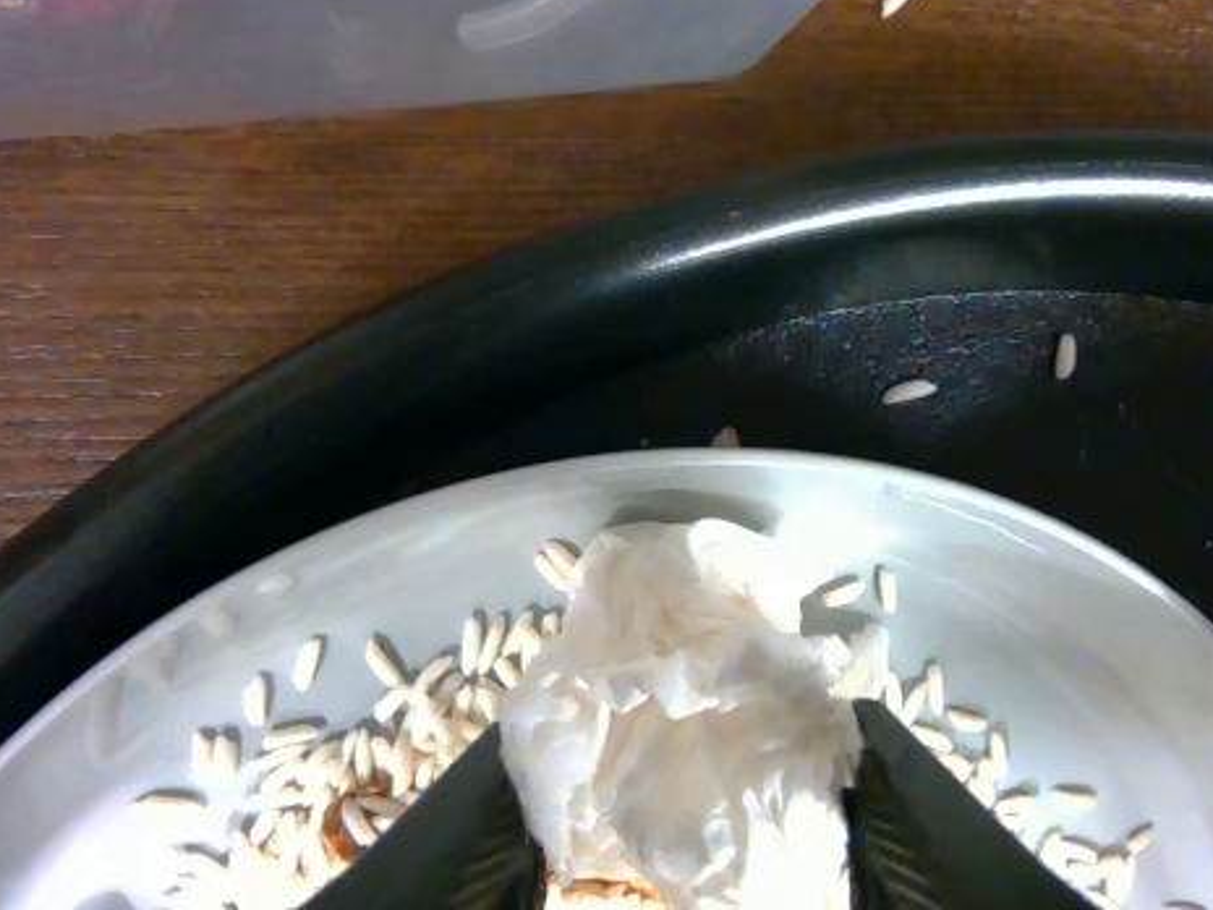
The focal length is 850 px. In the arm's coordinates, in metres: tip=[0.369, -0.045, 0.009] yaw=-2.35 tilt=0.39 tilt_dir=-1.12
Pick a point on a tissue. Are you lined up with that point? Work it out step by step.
Tissue: pixel (660, 621)
Spot straight below the gripper: (696, 742)
Error right in the image ~ -0.005 m
Error up in the image ~ 0.016 m
Image right, in the arm's axes = (cos(yaw), sin(yaw)) = (cos(-2.35), sin(-2.35)) = (-0.703, -0.711)
Image up, in the arm's axes = (-sin(yaw), cos(yaw)) = (0.711, -0.703)
Move = error right * image right + error up * image up = -0.005 * (-0.703, -0.711) + 0.016 * (0.711, -0.703) = (0.015, -0.008) m
Goal = tip + move = (0.369, -0.045) + (0.015, -0.008) = (0.384, -0.053) m
Distance to move = sqrt(0.015**2 + (-0.008)**2) = 0.017 m
Lined up (within 0.02 m)? 0.017 < 0.02, so yes
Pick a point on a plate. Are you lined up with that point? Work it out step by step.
Plate: pixel (1094, 662)
Spot straight below the gripper: (696, 742)
Error right in the image ~ 0.053 m
Error up in the image ~ 0.005 m
Image right, in the arm's axes = (cos(yaw), sin(yaw)) = (cos(-2.35), sin(-2.35)) = (-0.703, -0.711)
Image up, in the arm's axes = (-sin(yaw), cos(yaw)) = (0.711, -0.703)
Move = error right * image right + error up * image up = 0.053 * (-0.703, -0.711) + 0.005 * (0.711, -0.703) = (-0.034, -0.041) m
Goal = tip + move = (0.369, -0.045) + (-0.034, -0.041) = (0.335, -0.086) m
Distance to move = sqrt((-0.034)**2 + (-0.041)**2) = 0.053 m
Lined up (within 0.02 m)? 0.053 >= 0.02, so no
